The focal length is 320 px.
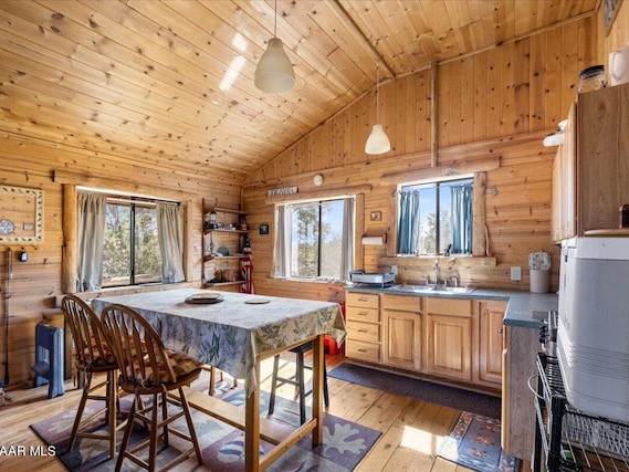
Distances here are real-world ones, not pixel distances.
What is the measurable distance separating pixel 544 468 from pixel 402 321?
2.04m

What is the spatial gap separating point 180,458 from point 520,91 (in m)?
4.29

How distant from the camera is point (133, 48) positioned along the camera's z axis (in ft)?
8.68

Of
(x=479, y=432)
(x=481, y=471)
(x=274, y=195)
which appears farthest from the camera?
(x=274, y=195)

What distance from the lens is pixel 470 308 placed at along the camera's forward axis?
3.09m

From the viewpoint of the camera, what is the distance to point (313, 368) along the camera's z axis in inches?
91.6

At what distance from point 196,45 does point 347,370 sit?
356cm

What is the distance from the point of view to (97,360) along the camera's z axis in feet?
6.99

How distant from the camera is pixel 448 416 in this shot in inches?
105

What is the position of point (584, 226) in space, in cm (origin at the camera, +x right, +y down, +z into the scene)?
(126, -5, 159)

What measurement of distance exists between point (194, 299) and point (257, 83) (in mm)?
1605

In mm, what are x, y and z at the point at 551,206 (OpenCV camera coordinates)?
(2237, -284, 3184)

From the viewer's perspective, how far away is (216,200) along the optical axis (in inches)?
200

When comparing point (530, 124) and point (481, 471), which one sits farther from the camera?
point (530, 124)

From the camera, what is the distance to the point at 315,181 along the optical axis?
185 inches

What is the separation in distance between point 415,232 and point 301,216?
1.79 m

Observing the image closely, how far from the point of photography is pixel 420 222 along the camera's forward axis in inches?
158

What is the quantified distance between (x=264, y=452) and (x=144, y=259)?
310cm

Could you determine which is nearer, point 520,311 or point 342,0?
point 520,311

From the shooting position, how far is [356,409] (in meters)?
2.75

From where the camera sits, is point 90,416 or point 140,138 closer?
point 90,416

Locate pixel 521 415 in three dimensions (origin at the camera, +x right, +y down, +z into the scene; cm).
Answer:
(128, 111, 207)

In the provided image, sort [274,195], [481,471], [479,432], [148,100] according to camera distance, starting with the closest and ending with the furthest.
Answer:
[481,471]
[479,432]
[148,100]
[274,195]
